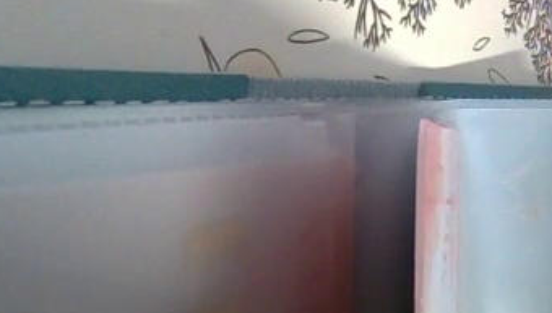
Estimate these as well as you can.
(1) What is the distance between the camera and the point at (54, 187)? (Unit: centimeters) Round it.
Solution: 7 cm.
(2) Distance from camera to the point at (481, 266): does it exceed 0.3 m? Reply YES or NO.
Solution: NO.
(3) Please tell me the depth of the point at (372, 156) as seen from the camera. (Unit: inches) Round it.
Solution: 4 in.
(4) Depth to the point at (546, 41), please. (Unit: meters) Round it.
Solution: 0.15 m.
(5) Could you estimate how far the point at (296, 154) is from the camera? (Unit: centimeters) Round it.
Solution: 10 cm.
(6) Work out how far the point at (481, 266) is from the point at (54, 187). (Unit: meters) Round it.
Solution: 0.08 m.
